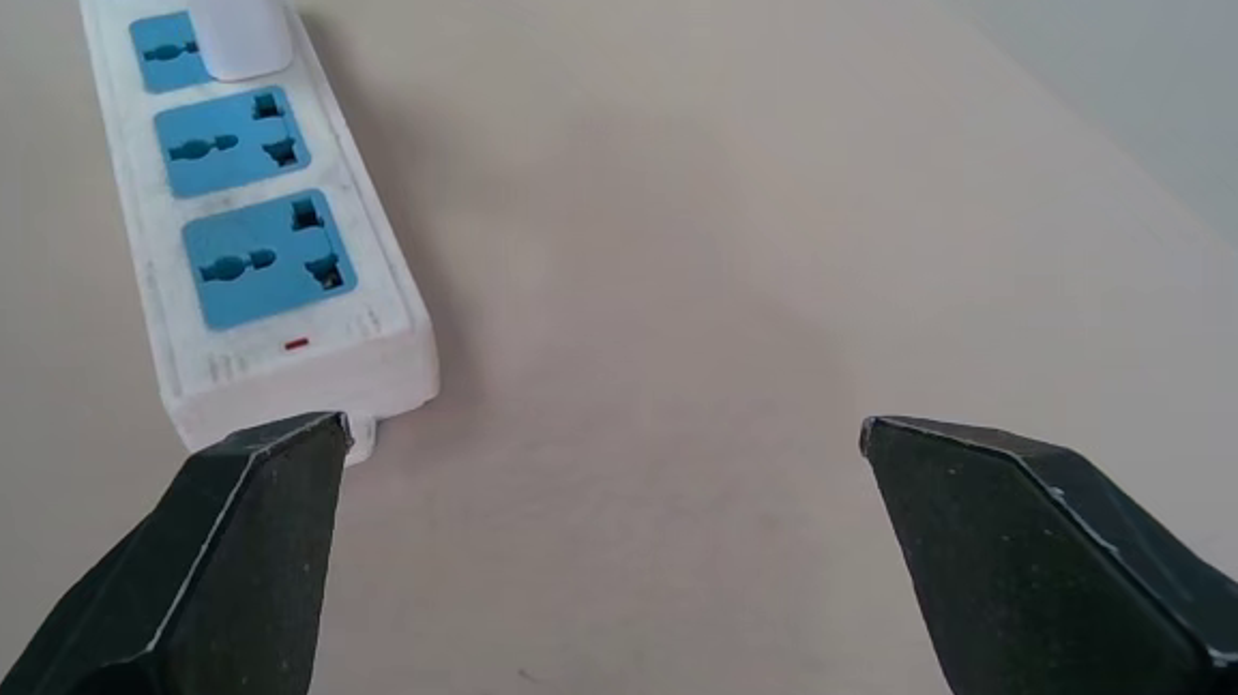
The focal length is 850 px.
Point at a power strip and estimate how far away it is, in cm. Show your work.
Pixel: (282, 305)
Endpoints: (127, 223), (364, 174)
Apparent size = √((364 - 127)² + (223 - 174)²) = 242 px
Actual size ≈ 5.4 cm
Depth = focal length × actual size / apparent size = 850 × 5.4 / 242 = 19.0 cm
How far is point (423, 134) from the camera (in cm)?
25.7
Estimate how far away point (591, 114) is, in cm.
26.7
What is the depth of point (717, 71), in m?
0.283
